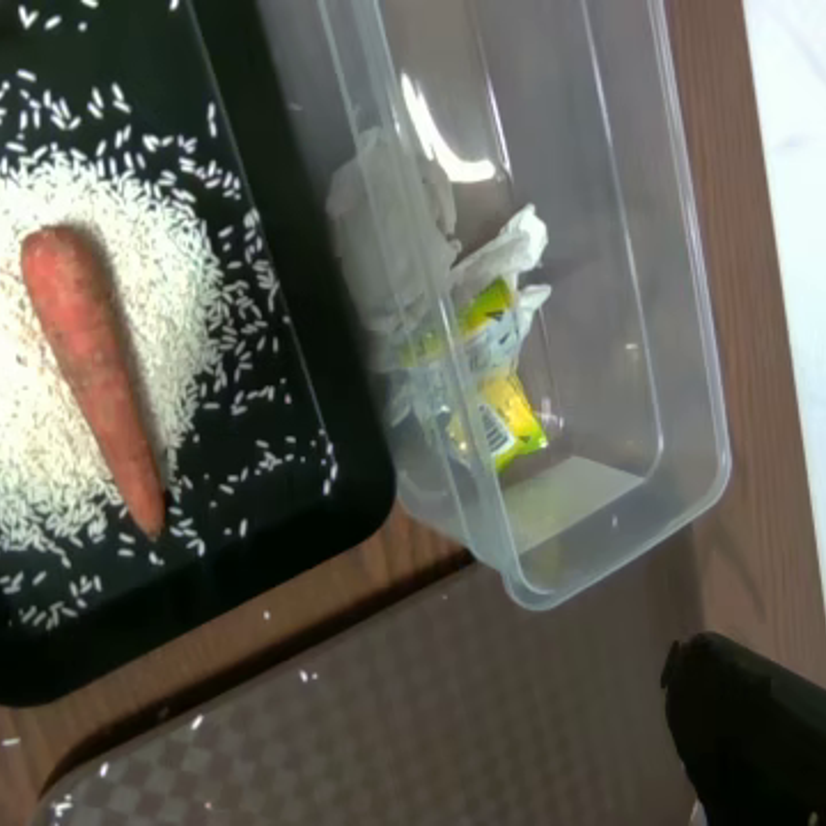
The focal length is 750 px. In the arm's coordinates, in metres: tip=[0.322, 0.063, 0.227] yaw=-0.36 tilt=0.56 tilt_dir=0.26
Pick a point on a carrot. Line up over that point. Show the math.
Carrot: at (65, 278)
Spot straight below the gripper: (54, 422)
Offset right in the picture: about 0.002 m
Offset up in the picture: about 0.056 m
Picture right, in the arm's axes = (cos(yaw), sin(yaw)) = (cos(-0.36), sin(-0.36)) = (0.936, -0.352)
Picture up, in the arm's axes = (-sin(yaw), cos(yaw)) = (0.352, 0.936)
Move = offset right * picture right + offset up * picture up = 0.002 * (0.936, -0.352) + 0.056 * (0.352, 0.936) = (0.022, 0.052) m
Target = tip + move = (0.322, 0.063) + (0.022, 0.052) = (0.344, 0.115) m
Length of the move = sqrt(0.022^2 + 0.052^2) = 0.056 m
Lined up to begin with (within 0.02 m)? 0.056 >= 0.02, so no
